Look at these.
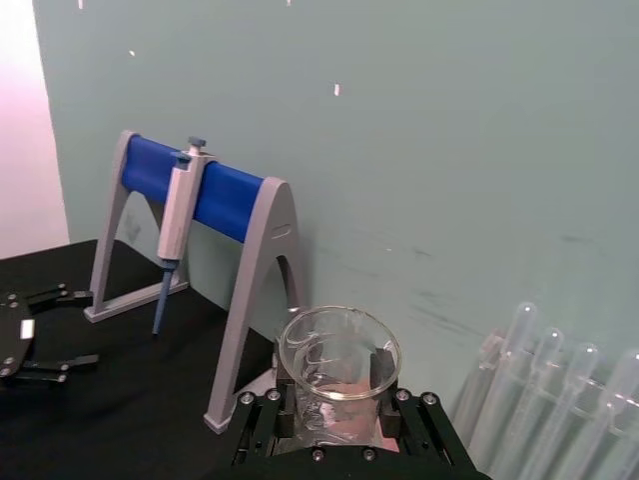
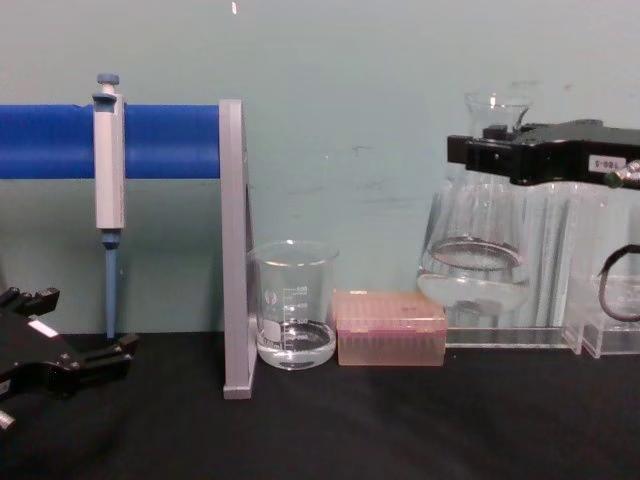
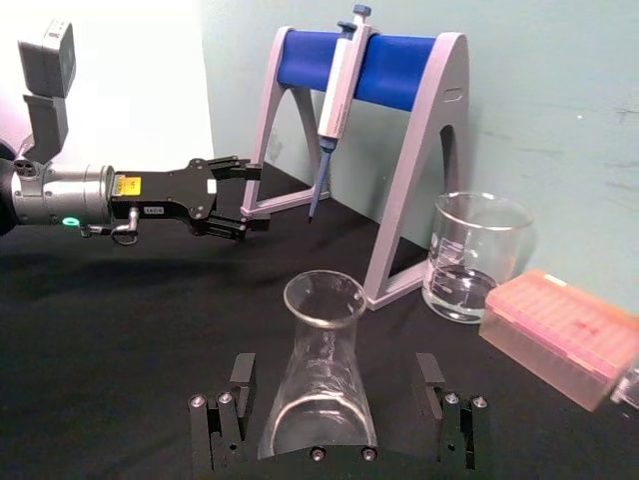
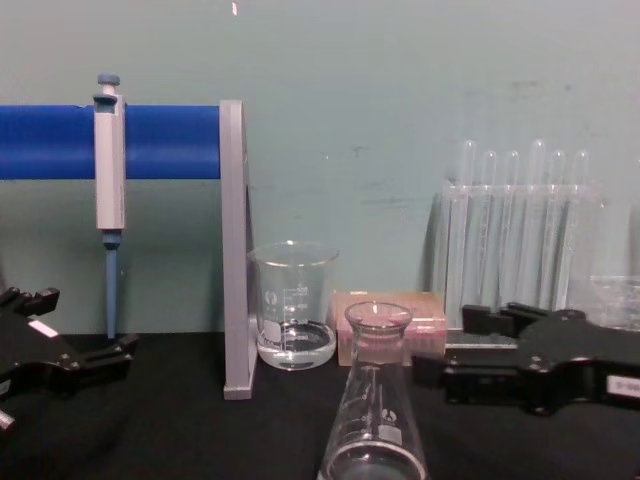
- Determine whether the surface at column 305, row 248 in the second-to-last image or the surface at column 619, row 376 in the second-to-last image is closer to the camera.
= surface at column 619, row 376 in the second-to-last image
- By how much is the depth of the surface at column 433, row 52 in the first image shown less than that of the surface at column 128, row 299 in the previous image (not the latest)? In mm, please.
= 92
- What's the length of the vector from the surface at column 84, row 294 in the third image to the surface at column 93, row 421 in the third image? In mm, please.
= 183
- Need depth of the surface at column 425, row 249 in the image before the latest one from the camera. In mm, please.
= 553
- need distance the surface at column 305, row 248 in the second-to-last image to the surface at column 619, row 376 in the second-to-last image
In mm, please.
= 362
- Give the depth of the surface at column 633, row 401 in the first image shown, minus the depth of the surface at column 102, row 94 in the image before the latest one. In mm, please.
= -648
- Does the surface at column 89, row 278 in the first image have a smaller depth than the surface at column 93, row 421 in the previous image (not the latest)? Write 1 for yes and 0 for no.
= 0
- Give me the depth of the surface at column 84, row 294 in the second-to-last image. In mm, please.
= 439
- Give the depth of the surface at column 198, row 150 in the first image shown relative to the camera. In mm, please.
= 422
